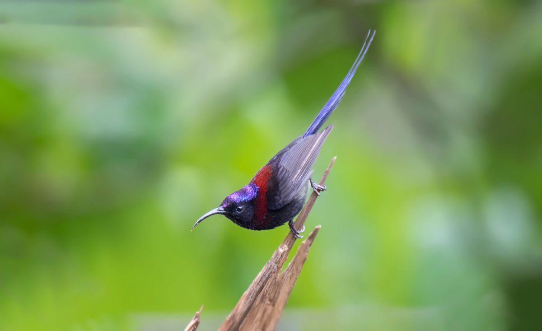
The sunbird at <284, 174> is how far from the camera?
The depth is 43.5 centimetres.
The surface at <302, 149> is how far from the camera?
The depth is 43.2 centimetres.
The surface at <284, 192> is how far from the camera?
The depth is 42.9 centimetres.
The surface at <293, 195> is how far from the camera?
The depth is 43.2 centimetres.
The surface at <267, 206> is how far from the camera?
The depth is 42.7 centimetres.
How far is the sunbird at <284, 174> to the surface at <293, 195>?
It's about 1.2 centimetres.
